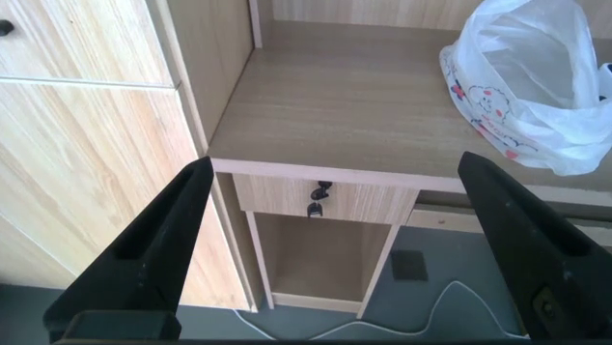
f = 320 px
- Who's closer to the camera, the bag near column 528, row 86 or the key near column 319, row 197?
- The key is closer to the camera.
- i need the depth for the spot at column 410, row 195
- Somewhere near 49.7 cm.
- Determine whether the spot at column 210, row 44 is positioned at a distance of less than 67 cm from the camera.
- Yes
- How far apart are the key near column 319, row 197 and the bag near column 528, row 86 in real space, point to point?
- Around 44.7 cm.
